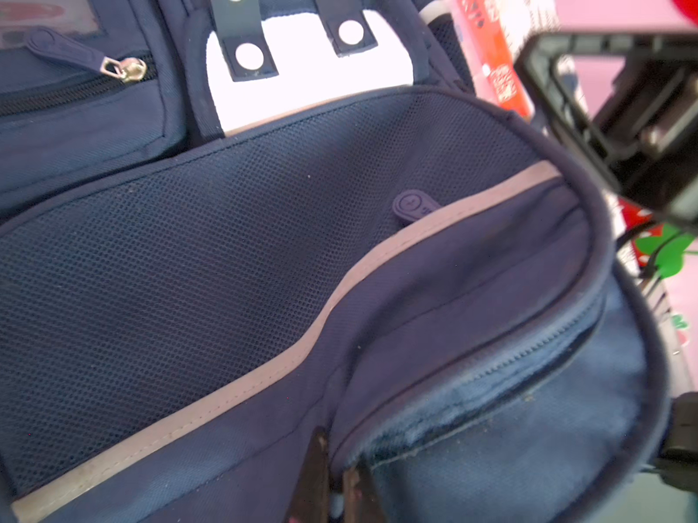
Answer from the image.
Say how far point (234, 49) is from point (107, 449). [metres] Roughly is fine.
0.17
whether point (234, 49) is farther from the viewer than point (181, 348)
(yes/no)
Yes.
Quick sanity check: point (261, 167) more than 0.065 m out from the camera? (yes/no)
Yes.
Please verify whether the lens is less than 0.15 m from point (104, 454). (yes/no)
Yes.
